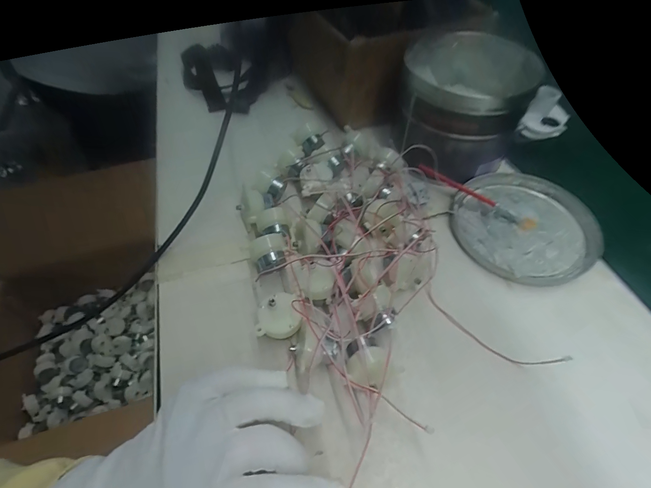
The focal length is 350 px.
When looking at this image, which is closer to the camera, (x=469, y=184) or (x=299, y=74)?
(x=469, y=184)

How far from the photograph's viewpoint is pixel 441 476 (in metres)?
0.217

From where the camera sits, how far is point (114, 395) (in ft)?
1.864

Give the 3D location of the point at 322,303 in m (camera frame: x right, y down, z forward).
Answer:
(-0.002, 0.048, 0.279)

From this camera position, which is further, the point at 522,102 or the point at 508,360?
the point at 522,102

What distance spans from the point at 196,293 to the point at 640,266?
944 millimetres

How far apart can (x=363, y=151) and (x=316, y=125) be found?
5.9 centimetres

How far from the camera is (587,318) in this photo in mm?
278

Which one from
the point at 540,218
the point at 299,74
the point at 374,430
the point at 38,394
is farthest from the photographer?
the point at 38,394

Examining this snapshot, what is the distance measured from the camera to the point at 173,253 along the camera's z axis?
0.315 metres

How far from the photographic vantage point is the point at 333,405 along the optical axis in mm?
241

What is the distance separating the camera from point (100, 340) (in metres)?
0.595

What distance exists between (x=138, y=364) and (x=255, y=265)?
1.404 ft

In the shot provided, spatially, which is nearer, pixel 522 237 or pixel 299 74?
pixel 522 237

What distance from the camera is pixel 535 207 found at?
357 millimetres

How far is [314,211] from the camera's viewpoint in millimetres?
310

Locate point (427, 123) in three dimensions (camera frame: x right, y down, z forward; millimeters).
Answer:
(101, -120, 342)

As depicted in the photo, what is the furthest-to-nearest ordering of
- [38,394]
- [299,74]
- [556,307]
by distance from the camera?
[38,394], [299,74], [556,307]

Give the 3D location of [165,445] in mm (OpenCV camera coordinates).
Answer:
(-90, 113, 194)

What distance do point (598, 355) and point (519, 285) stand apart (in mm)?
73

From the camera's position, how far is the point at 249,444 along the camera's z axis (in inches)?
7.51

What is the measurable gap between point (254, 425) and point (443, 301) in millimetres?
171

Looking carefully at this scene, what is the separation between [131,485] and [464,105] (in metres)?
0.379
